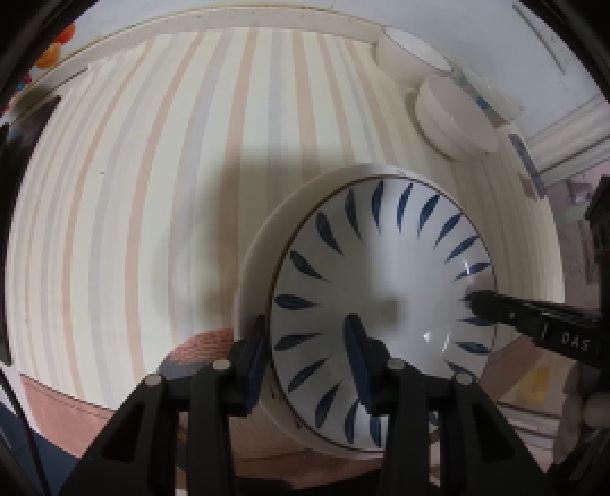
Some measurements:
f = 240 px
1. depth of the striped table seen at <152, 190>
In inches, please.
5.9
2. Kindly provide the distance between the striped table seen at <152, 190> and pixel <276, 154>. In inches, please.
4.2
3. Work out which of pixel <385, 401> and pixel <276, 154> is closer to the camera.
pixel <385, 401>
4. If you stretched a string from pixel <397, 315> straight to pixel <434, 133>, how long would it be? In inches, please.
7.7
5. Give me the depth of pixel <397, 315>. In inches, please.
6.1
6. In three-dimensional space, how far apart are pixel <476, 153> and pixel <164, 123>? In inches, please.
12.3
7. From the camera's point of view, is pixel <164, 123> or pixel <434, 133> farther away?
pixel <434, 133>
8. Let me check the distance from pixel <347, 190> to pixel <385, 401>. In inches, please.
4.3
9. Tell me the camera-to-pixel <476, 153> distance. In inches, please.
7.1
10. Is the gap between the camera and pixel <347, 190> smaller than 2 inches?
no
